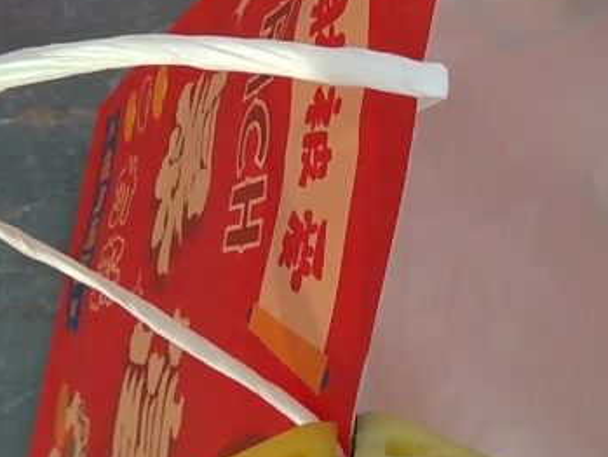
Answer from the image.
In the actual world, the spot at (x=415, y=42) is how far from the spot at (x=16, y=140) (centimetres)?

32.2

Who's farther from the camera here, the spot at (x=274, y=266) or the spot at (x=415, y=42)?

spot at (x=274, y=266)

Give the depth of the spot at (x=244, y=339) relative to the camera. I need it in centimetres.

12.8

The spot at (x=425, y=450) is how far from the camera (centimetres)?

8.0

